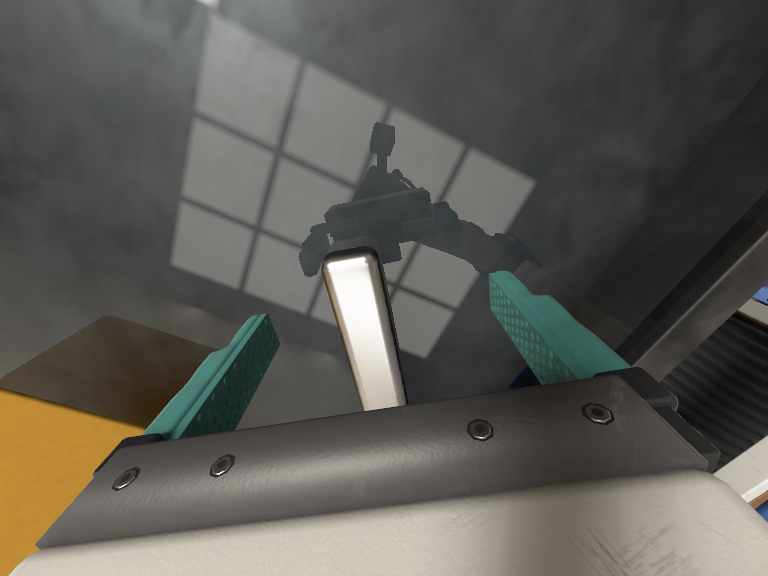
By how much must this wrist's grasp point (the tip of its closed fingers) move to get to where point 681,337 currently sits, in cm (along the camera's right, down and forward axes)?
(20.7, 2.3, 5.3)

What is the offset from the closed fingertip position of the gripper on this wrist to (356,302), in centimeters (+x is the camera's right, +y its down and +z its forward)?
(-1.4, -0.3, 2.7)

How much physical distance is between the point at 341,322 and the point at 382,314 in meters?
0.03

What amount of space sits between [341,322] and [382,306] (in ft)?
0.09

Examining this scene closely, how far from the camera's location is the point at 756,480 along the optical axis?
0.33 m

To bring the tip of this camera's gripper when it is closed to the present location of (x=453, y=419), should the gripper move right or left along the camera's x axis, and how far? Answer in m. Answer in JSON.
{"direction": "right", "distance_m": 0.016}

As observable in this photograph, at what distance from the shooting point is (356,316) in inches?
7.22

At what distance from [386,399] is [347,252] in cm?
10.9

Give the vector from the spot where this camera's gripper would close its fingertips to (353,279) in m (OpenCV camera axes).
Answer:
(-0.015, -0.016, 0.021)

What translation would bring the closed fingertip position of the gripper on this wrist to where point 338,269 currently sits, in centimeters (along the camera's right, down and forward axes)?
(-2.3, -2.2, 1.8)

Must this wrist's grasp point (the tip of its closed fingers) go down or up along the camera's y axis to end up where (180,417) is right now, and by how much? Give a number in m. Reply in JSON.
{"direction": "down", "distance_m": 0.029}

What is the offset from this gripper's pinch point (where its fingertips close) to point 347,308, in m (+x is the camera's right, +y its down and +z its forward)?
(-0.019, 0.001, 0.029)

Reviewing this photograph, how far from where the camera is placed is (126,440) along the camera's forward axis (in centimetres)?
8.4

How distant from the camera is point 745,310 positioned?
503mm

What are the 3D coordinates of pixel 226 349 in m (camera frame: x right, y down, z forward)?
(-0.066, 0.026, 0.125)

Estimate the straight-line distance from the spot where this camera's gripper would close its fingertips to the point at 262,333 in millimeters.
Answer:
57

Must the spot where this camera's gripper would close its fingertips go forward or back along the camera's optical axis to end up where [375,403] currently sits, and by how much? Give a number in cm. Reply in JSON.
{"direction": "forward", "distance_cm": 6.2}

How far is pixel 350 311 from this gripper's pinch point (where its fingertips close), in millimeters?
35

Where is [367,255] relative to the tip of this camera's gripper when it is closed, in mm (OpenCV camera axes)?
(-7, -30, 18)

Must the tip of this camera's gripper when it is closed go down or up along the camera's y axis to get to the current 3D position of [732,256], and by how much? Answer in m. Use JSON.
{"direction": "up", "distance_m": 0.031}
